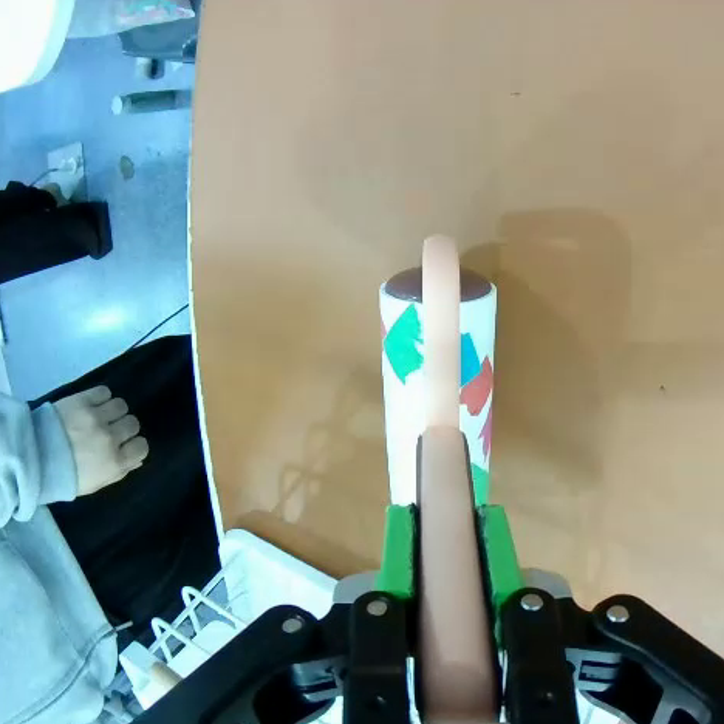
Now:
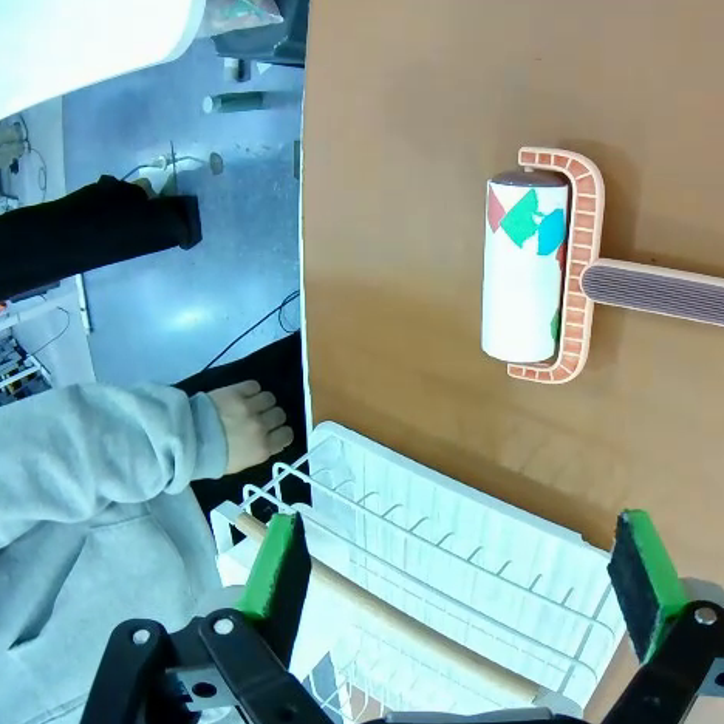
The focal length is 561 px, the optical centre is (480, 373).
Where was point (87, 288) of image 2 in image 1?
[0, 298]
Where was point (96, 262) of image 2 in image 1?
[7, 275]
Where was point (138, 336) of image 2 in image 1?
[52, 348]
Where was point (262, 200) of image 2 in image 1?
[173, 208]
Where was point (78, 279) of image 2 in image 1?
out of view
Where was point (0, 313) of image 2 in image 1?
out of view
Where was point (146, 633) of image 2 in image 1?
on the gripper
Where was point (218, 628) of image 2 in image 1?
on the gripper
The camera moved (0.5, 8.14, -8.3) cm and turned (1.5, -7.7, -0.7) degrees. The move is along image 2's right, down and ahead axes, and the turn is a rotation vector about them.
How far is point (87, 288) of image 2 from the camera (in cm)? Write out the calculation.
In image 1: (0, 298)
Lens distortion: too large to triangulate
Estimated depth ≈ 202.1 cm
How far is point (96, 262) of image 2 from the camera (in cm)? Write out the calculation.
In image 1: (7, 275)
Lens distortion: too large to triangulate
Estimated depth ≈ 128.3 cm
